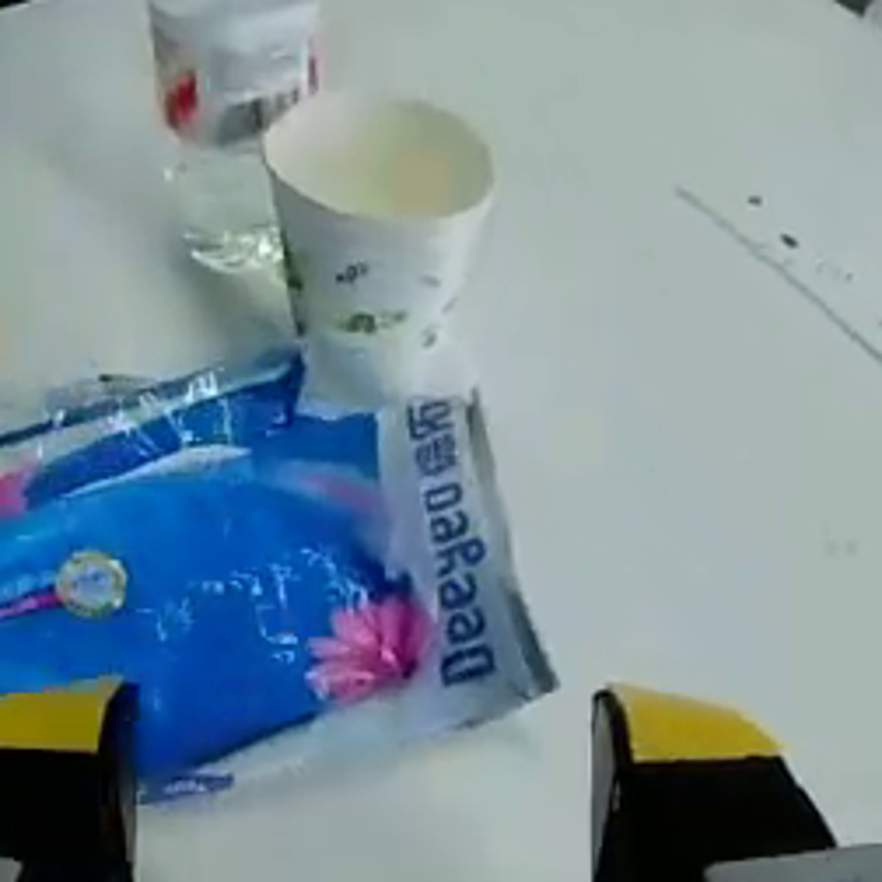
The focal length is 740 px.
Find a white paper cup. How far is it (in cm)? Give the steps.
Pixel: (379, 180)
Endpoints: (285, 245), (474, 245)
Span in pixels = 474 − 285 = 189 px
Physical span ≈ 5.5 cm
Distance from the camera = focal length × physical span / span in pixels = 740 × 5.5 / 189 = 21.5 cm
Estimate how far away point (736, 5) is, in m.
0.599
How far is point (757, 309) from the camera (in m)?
0.297
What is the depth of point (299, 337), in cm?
26.1
